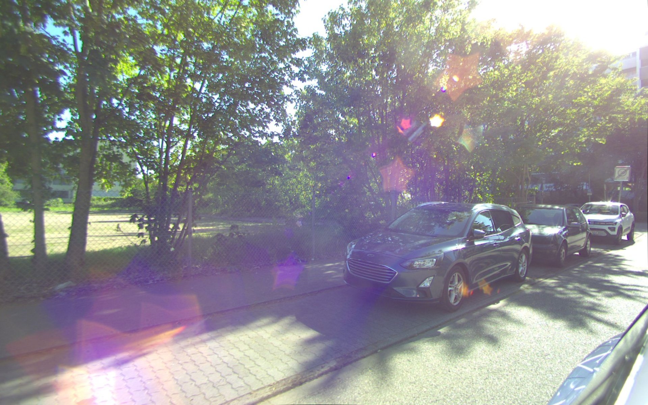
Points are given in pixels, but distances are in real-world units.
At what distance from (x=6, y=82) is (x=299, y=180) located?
2706 centimetres

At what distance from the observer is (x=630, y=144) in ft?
89.5

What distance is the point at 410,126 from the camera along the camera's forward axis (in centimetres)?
978

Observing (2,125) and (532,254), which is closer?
(2,125)

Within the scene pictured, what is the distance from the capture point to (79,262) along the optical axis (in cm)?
563

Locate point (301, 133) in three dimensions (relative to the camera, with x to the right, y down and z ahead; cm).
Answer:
(-51, -178, 953)

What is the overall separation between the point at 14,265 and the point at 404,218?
7195 mm

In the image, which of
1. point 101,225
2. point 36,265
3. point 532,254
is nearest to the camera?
point 36,265

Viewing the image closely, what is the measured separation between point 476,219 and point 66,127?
6907 mm

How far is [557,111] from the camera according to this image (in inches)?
603

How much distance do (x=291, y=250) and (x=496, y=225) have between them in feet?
13.2

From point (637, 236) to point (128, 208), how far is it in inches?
2832

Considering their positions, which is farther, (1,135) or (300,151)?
(300,151)

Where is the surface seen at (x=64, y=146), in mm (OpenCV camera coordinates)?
(-4998, -977, 6570)

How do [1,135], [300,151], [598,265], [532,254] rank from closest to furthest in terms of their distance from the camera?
[1,135] → [532,254] → [598,265] → [300,151]

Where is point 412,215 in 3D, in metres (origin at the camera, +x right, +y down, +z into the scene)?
(1.67, 0.29, 6.03)

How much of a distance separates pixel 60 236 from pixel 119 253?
393 inches

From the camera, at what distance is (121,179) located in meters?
8.90

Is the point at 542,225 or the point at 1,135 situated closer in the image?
the point at 1,135

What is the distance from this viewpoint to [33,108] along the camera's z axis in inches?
237

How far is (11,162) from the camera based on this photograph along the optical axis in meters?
6.03

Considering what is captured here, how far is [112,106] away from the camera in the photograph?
270 inches

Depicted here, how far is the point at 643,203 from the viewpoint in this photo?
32.9 m
